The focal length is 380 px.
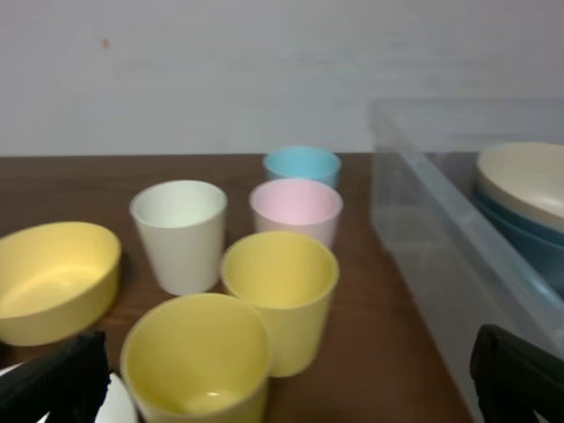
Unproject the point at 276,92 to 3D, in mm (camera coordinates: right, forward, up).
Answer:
(-8, 564, 176)

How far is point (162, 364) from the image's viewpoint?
0.745 feet

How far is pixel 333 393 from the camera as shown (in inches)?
10.37

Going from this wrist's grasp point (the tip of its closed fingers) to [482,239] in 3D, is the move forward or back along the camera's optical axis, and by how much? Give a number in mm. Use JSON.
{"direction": "forward", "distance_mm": 101}

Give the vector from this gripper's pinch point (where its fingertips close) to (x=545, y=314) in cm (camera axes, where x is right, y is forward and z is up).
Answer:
(10.7, 5.6, -0.7)

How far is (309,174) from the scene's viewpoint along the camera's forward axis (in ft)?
1.380

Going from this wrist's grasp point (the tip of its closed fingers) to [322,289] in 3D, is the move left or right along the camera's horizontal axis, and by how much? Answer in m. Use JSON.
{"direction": "right", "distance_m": 0.029}

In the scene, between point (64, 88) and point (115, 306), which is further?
point (64, 88)

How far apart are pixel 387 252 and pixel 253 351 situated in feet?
0.712

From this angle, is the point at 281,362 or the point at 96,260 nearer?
the point at 281,362

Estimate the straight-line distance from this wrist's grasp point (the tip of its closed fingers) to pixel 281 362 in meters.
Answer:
0.178

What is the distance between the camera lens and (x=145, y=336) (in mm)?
211

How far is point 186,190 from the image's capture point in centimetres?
35.1

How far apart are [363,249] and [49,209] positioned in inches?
14.90

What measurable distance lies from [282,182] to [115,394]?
0.212 m

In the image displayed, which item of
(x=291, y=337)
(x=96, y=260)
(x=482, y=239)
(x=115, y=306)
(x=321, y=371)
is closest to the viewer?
(x=482, y=239)

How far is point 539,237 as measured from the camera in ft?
0.961

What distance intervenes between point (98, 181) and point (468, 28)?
0.560 m

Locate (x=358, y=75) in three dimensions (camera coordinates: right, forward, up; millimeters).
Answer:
(113, 558, 199)

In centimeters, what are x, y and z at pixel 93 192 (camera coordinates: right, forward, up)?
(-25.0, 50.4, 2.6)

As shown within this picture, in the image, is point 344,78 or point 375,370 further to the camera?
point 344,78

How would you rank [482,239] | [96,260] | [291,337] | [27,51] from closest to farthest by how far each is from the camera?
[482,239] < [291,337] < [96,260] < [27,51]

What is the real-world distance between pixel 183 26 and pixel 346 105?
255 millimetres

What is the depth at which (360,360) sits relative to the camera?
28.7 cm

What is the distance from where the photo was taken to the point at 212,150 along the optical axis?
0.608 m

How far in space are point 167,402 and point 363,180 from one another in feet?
1.286

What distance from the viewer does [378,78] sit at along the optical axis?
1.844 ft
